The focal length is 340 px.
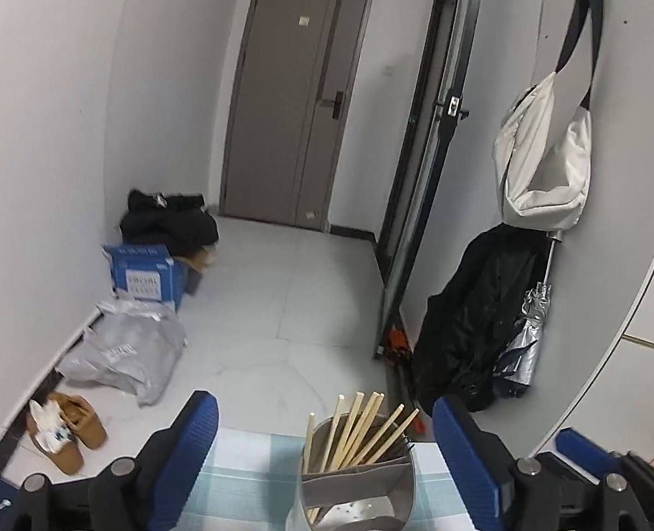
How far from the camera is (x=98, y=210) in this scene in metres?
1.05

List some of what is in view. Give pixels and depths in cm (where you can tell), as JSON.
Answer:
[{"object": "white bag", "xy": [528, 148], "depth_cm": 49.0}, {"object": "round metal utensil holder", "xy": [351, 509]}, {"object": "blue box", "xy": [145, 274], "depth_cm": 122.6}]

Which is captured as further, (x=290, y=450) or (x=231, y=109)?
(x=231, y=109)

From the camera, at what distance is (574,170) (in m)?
0.46

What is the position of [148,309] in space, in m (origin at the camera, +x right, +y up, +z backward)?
(-0.673, -0.146, -1.140)

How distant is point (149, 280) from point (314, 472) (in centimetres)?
122.8

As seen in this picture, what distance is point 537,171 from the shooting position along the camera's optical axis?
1.745 feet

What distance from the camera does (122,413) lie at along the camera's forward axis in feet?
2.69

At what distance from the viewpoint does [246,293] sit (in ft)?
5.28

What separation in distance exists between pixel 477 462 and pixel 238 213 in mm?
2712

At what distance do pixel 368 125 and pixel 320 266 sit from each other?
113.1 cm

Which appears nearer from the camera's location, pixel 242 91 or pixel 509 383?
pixel 509 383

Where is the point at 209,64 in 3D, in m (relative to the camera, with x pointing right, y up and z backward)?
(-0.739, 1.335, -1.820)

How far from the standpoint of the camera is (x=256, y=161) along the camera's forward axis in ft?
8.06

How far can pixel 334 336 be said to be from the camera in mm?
1421

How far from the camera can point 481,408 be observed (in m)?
0.66

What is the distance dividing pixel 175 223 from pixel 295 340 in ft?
2.19
